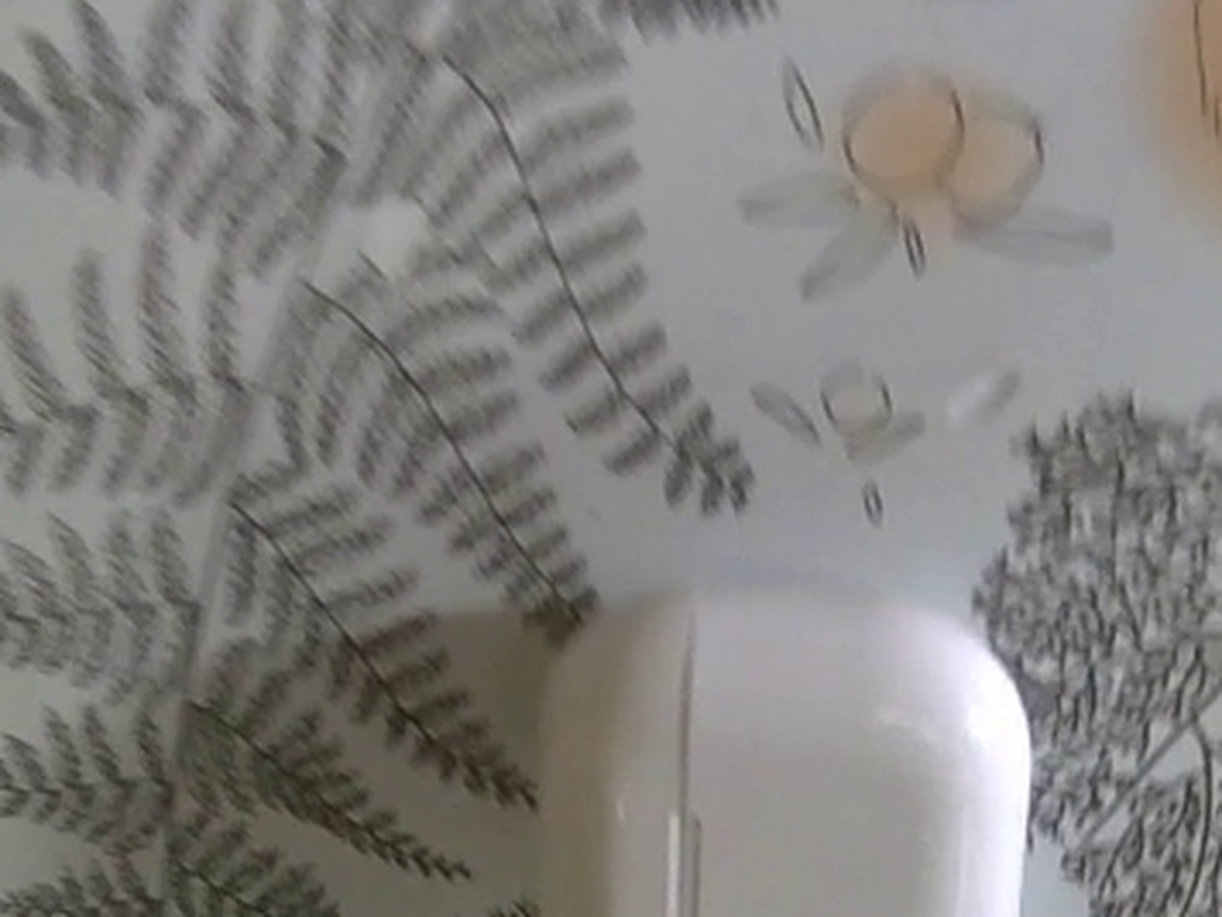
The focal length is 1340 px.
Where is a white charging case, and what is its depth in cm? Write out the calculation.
Pixel: (780, 771)
Edge pixels: (544, 882), (1017, 902)
Size in pixels = sqrt((1017 - 544)^2 + (902 - 882)^2) = 473 px
True size ≈ 4.3 cm
Depth = focal length * true size / size in pixels = 1340 * 4.3 / 473 = 12.2 cm
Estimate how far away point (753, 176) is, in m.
0.124
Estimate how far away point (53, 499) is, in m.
0.144
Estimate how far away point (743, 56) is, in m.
0.122
